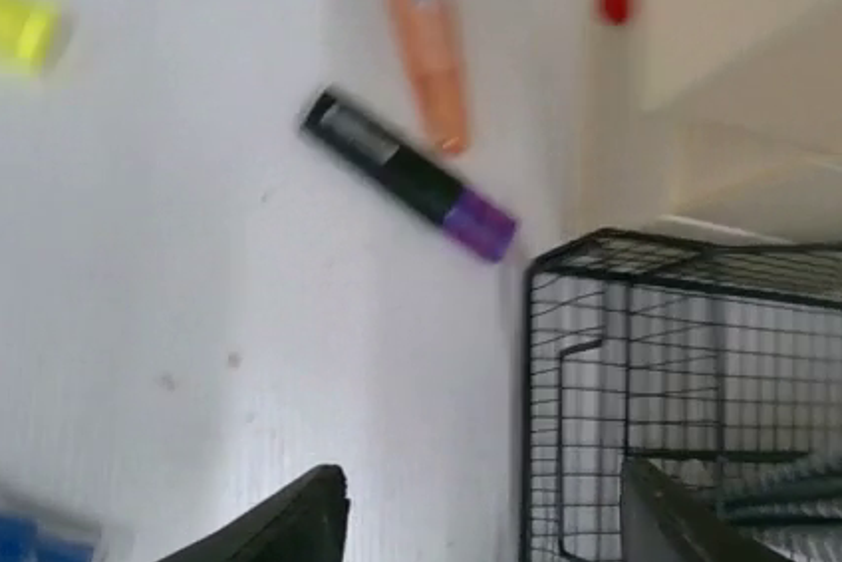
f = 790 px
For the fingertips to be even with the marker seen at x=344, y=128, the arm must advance 8.5 inches.
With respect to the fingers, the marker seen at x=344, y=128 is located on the left.
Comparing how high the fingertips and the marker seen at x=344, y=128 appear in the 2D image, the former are lower.
